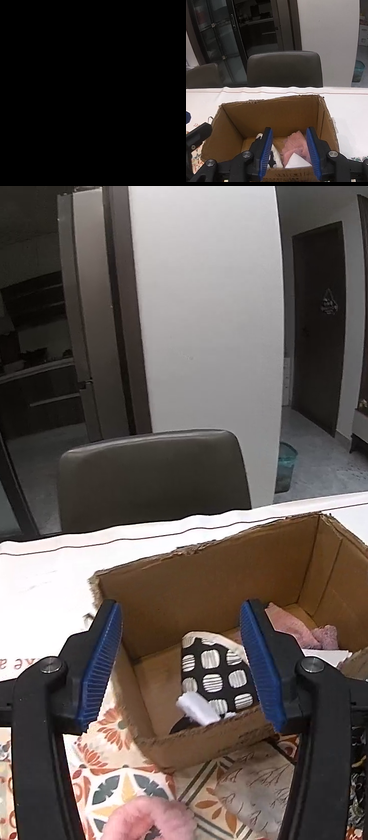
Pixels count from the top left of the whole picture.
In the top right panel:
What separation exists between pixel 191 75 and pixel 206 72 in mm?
173

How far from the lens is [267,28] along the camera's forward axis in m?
2.966

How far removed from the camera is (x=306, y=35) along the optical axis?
3.697 feet

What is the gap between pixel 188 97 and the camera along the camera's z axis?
64.8cm

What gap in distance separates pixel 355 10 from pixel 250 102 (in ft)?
4.016

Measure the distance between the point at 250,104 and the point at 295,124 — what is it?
0.120 metres

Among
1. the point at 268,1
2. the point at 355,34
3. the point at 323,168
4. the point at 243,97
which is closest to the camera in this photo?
the point at 323,168

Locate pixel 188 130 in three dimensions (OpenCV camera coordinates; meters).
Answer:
(-0.400, 0.166, 0.434)

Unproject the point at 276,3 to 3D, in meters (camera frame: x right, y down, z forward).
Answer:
(-0.037, -1.010, 1.175)

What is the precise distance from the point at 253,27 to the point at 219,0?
202.0 centimetres

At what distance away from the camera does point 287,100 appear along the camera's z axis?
0.256 meters

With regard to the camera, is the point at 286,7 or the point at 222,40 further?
the point at 222,40

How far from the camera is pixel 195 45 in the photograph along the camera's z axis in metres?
1.518

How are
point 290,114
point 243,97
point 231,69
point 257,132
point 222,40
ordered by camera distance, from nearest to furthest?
point 290,114 → point 257,132 → point 243,97 → point 222,40 → point 231,69

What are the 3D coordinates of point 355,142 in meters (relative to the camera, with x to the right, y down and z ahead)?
(0.217, 0.143, 0.278)

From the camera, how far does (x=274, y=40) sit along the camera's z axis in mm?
3145

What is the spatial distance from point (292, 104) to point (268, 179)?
6.31 inches

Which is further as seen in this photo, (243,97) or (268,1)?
(268,1)

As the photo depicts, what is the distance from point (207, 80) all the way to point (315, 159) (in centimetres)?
77.7

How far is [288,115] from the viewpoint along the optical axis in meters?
0.283

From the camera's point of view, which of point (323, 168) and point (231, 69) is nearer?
point (323, 168)

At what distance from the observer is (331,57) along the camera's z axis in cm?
120.3

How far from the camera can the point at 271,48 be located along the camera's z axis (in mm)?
2991
